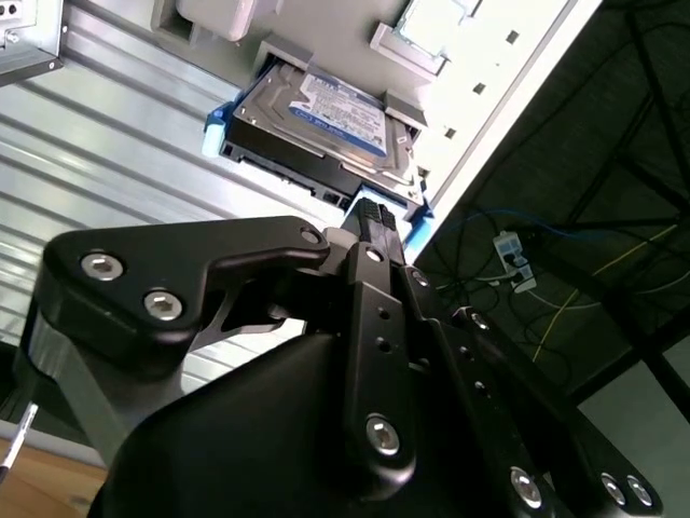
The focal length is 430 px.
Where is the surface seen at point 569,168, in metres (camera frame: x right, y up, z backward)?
(0.633, 0.246, -1.185)

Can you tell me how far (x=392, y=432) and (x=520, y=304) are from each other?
1.523 m

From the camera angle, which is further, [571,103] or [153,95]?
[571,103]

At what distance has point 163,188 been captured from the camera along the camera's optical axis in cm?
38.7

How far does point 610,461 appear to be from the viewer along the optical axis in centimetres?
8.8

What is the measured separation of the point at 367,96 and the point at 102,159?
9.46 inches

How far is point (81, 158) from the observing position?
37.4 centimetres

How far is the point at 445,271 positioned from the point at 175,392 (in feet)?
4.564

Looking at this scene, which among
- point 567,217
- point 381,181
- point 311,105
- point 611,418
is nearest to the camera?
point 381,181

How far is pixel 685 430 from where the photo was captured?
1297 millimetres

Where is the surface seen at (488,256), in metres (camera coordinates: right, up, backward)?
(0.467, 0.002, -1.367)

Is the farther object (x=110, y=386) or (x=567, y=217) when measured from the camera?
(x=567, y=217)

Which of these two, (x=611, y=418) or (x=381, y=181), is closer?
(x=381, y=181)

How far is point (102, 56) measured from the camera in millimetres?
326

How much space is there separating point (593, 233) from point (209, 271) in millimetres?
1436

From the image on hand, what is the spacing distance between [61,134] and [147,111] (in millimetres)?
83

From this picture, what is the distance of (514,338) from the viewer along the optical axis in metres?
1.554

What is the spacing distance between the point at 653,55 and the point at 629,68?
0.058m

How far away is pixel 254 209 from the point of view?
1.297 ft

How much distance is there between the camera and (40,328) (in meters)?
0.073

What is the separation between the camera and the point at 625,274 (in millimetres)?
1365

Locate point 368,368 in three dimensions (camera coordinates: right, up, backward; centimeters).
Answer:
(0.4, -2.0, -7.7)

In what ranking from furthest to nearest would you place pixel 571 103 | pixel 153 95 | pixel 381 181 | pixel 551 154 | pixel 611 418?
pixel 611 418 → pixel 551 154 → pixel 571 103 → pixel 153 95 → pixel 381 181
